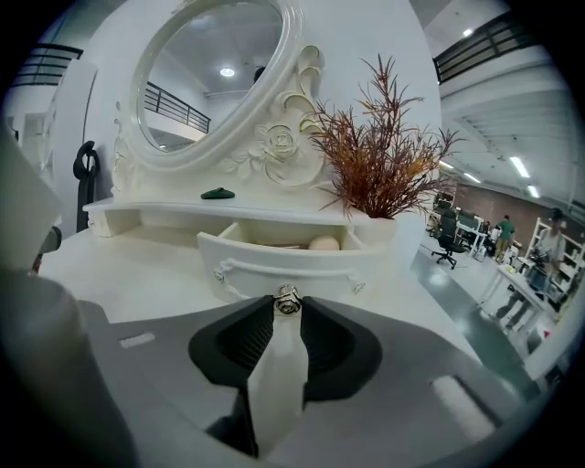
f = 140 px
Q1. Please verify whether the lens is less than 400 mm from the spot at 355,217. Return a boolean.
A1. true

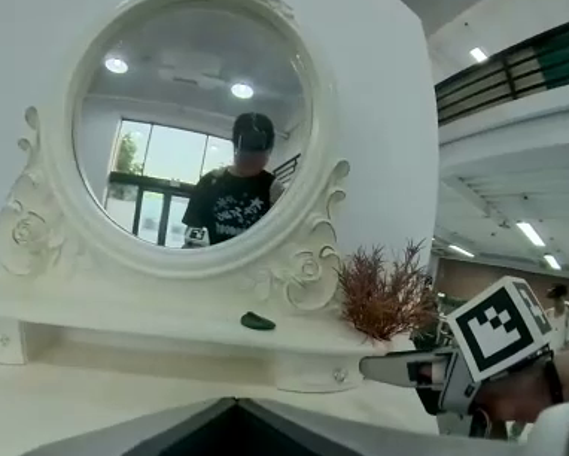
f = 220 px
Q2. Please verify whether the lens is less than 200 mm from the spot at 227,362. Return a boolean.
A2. false

